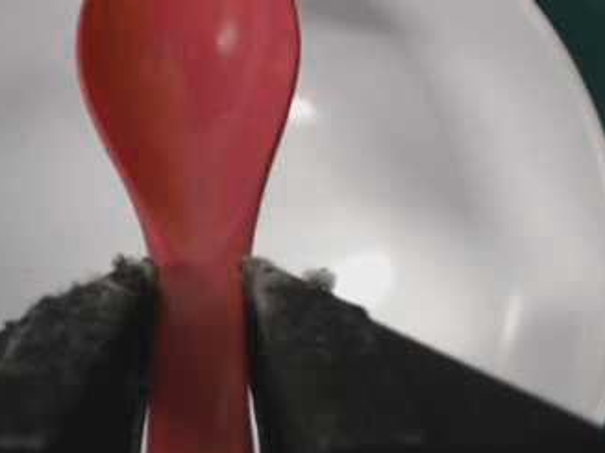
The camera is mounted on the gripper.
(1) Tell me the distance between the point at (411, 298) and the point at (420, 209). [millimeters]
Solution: 18 mm
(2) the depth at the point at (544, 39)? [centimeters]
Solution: 19.9 cm
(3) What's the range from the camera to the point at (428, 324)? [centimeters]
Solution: 24.4 cm
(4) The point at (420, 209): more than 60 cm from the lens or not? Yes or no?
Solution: no
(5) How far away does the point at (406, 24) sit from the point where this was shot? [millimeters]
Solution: 232 mm
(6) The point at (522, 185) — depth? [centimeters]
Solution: 22.0 cm
